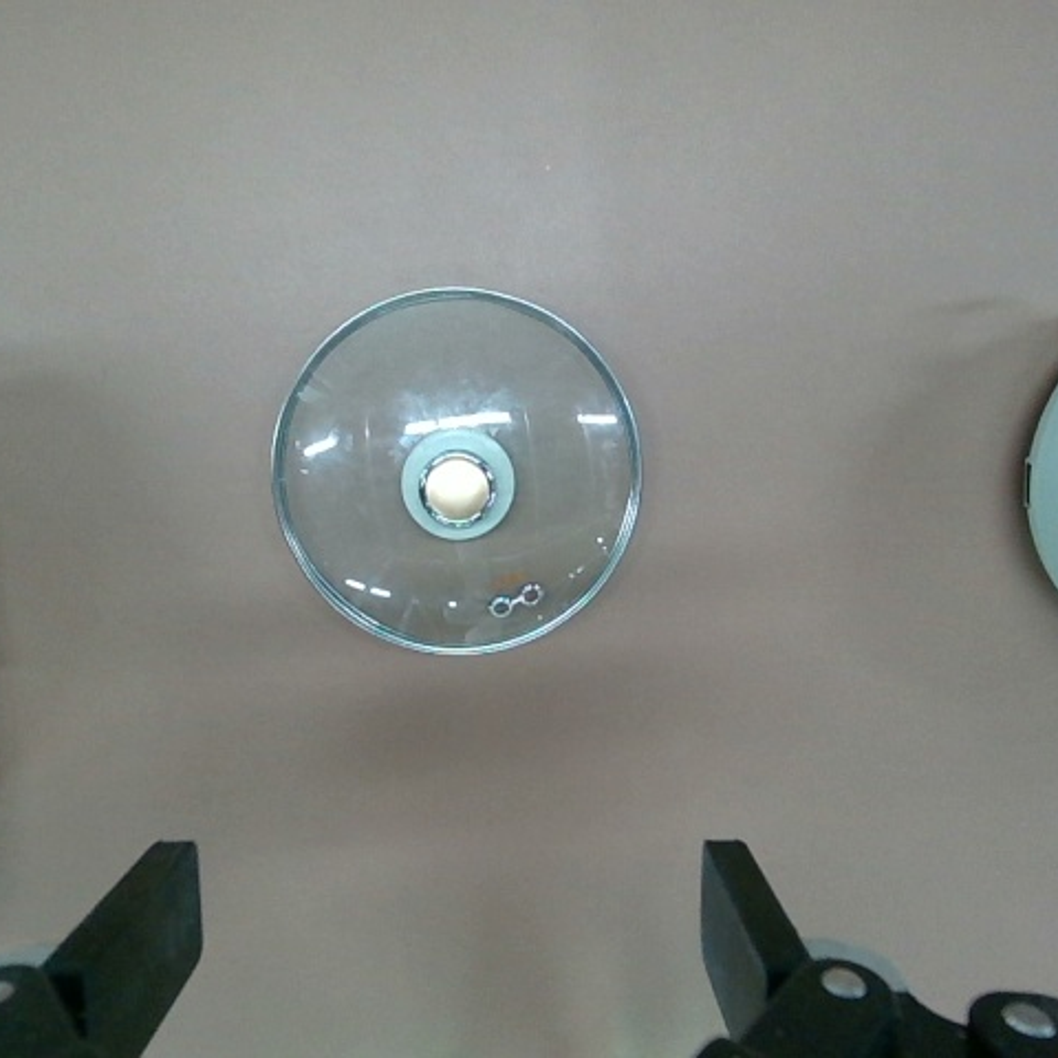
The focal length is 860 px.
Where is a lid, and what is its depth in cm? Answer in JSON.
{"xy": [459, 468], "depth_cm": 49.8}
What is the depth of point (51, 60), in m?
0.51
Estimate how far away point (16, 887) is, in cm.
59.9
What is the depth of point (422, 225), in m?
0.53
